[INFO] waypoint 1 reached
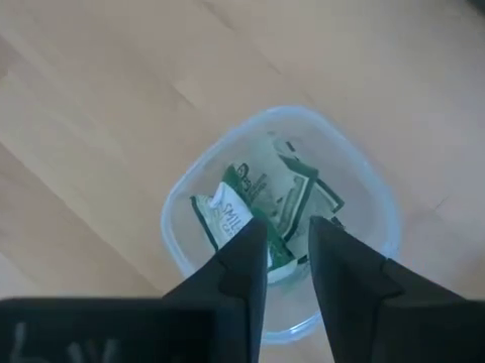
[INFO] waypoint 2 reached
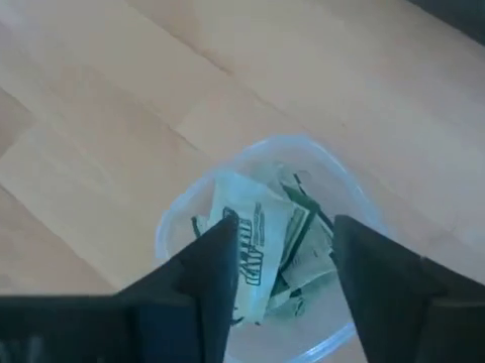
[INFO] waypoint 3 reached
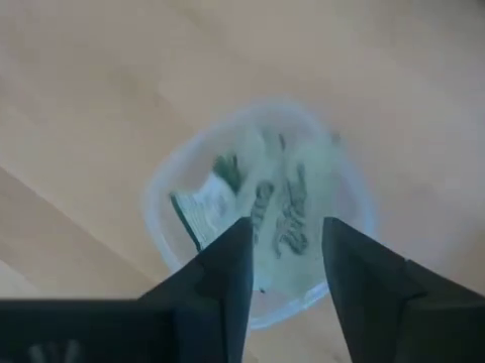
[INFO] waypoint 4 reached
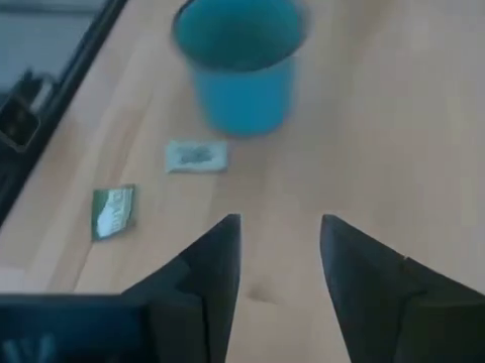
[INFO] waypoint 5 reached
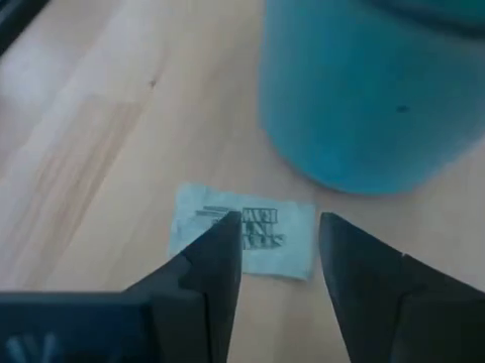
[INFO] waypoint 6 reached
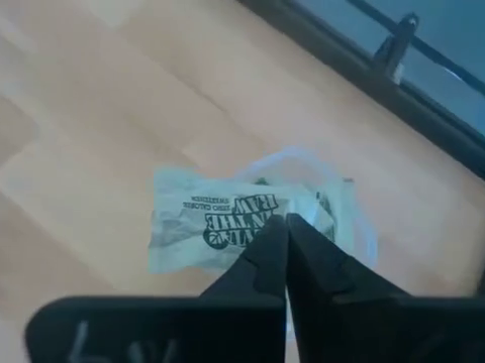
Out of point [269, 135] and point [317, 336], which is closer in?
point [317, 336]
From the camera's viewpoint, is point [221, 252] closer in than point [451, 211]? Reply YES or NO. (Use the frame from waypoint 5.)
YES
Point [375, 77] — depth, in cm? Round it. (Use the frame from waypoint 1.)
18
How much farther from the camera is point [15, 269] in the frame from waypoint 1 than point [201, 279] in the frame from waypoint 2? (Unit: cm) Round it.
12
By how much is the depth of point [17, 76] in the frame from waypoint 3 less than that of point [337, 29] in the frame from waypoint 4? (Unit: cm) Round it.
20
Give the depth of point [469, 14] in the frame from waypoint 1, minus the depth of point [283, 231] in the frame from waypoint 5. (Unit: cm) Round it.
4
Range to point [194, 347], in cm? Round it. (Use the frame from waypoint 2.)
6
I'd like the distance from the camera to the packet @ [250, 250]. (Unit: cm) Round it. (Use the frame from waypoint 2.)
11
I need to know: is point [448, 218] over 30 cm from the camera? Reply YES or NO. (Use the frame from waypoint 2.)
NO
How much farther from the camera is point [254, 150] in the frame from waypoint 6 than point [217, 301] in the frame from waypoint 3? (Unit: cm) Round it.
17
